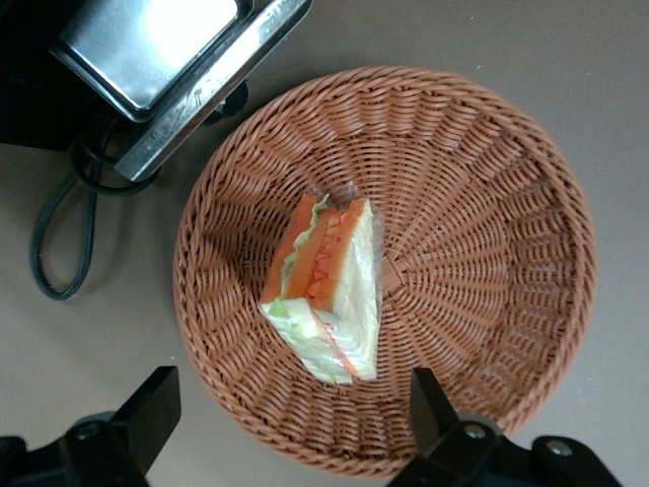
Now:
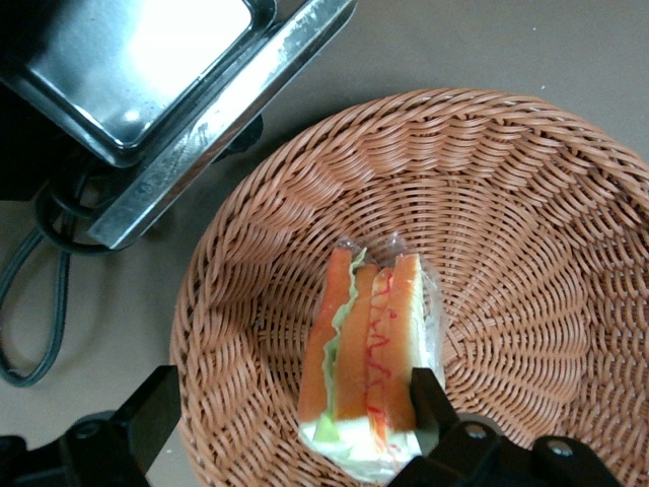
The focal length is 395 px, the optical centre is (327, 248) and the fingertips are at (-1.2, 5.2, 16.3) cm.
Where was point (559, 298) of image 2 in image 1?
[484, 239]
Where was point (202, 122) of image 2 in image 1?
[197, 88]
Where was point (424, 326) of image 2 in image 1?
[362, 248]
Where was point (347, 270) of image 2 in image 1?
[311, 209]
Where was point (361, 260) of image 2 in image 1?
[323, 203]
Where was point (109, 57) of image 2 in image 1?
[128, 38]
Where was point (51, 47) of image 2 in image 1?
[85, 31]
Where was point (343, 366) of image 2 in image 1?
[296, 271]
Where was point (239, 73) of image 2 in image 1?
[225, 52]
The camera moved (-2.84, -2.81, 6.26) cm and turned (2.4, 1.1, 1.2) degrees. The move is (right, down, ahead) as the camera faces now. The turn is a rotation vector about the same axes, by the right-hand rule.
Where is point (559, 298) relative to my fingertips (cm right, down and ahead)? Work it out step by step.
Match in image 1: (484, 239)
Lens distortion: small
Corrected for the turn = (484, 239) rotated by (-2.4, -1.1, -1.2) degrees = (475, 252)
Parallax in x = 475 - 559 = -84 px
Pixels from centre = 475 - 327 = 148 px
Depth = (focal length * move right - pixels from centre * move ahead) / parallax = (395 * (-2.84) - 148 * 6.26) / (-84) = (-1121.8 - 926.48) / (-84) = -2048.28 / (-84) = 24.4 cm
Right of the camera: about 14.5 cm
Down from the camera: about 3.1 cm
Offset = (right, down, depth) - fingertips = (14.5, 3.1, 24.4) - (-1.2, 5.2, 16.3) = (15.7, -2.1, 8.1) cm
Would the fingertips close on that exact spot? no
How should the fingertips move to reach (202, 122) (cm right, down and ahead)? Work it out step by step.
Match in image 1: (197, 88)
Lens distortion: small, but the point shifts too little to triangulate reliably
Depth: about 16.4 cm
Right of the camera = (x - centre x) * depth / focal length = (202 - 327) * 16.4 / 395 = -5.2 cm
Down from the camera = (y - centre y) * depth / focal length = (122 - 248) * 16.4 / 395 = -5.2 cm
Offset = (right, down, depth) - fingertips = (-5.2, -5.2, 16.4) - (-1.2, 5.2, 16.3) = (-4.0, -10.4, 0.1) cm
Would the fingertips close on that exact spot? no
